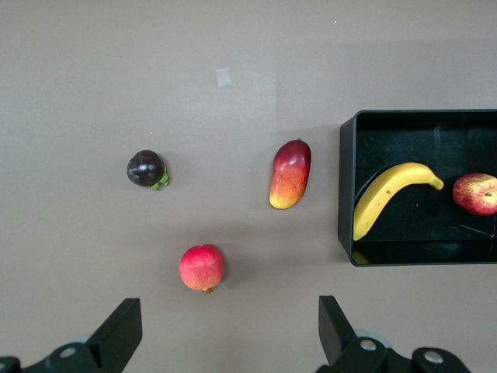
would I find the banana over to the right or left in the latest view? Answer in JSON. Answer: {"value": "right"}
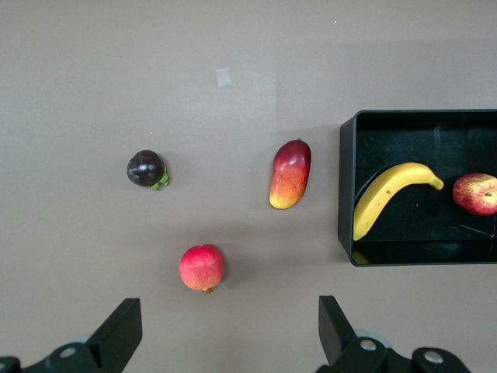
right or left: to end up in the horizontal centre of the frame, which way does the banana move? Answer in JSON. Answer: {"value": "left"}
